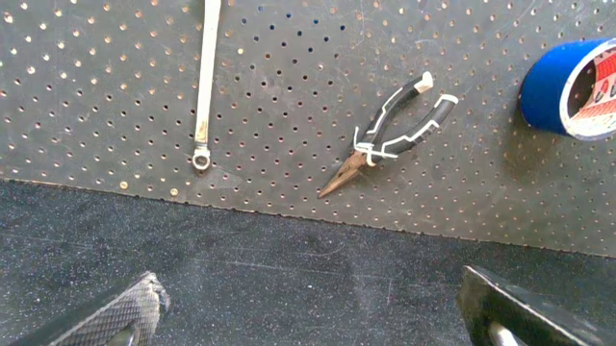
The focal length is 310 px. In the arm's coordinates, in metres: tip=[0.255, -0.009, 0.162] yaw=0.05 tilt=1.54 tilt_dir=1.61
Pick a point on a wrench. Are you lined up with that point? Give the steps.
Wrench: at (205, 86)
Spot straight below the gripper: below the image
Error right in the image: about -0.103 m
Error up in the image: about 0.222 m
Image right, in the arm's axes = (cos(yaw), sin(yaw)) = (cos(0.05), sin(0.05)) = (0.999, 0.050)
Image up, in the arm's axes = (-sin(yaw), cos(yaw)) = (-0.050, 0.999)
Move = error right * image right + error up * image up = -0.103 * (0.999, 0.050) + 0.222 * (-0.050, 0.999) = (-0.114, 0.217) m
Target = tip + move = (0.255, -0.009) + (-0.114, 0.217) = (0.141, 0.208) m
Distance to move = sqrt((-0.114)^2 + 0.217^2) = 0.245 m
Lined up (within 0.02 m)? 0.245 >= 0.02, so no
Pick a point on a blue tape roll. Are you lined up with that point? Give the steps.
Blue tape roll: at (568, 86)
Spot straight below the gripper: below the image
Error right in the image: about 0.218 m
Error up in the image: about 0.227 m
Image right, in the arm's axes = (cos(yaw), sin(yaw)) = (cos(0.05), sin(0.05)) = (0.999, 0.050)
Image up, in the arm's axes = (-sin(yaw), cos(yaw)) = (-0.050, 0.999)
Move = error right * image right + error up * image up = 0.218 * (0.999, 0.050) + 0.227 * (-0.050, 0.999) = (0.206, 0.238) m
Target = tip + move = (0.255, -0.009) + (0.206, 0.238) = (0.461, 0.229) m
Distance to move = sqrt(0.206^2 + 0.238^2) = 0.315 m
Lined up (within 0.02 m)? 0.315 >= 0.02, so no
